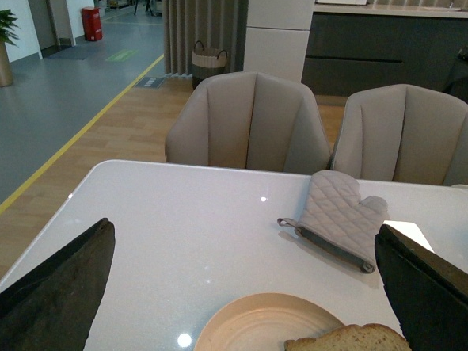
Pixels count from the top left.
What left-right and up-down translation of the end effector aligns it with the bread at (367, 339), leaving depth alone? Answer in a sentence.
Correction is 18.0cm to the right and 30.9cm down.
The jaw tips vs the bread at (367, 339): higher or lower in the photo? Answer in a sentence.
In the photo, the jaw tips appear higher than the bread at (367, 339).
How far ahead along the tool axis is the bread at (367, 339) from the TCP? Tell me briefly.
About 14.9cm, forward only.
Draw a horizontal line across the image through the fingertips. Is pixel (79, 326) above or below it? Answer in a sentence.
Pixel (79, 326) appears below the fingertips in the image.
